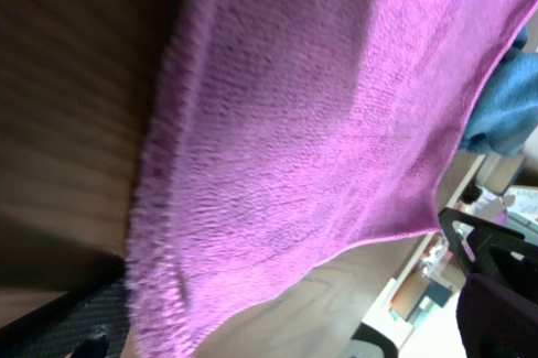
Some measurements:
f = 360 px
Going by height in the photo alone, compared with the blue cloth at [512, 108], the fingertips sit lower.
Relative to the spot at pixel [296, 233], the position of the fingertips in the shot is lower.
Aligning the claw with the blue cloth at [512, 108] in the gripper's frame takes 0.196 m right and 0.023 m down.
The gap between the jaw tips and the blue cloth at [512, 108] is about 0.307 m.
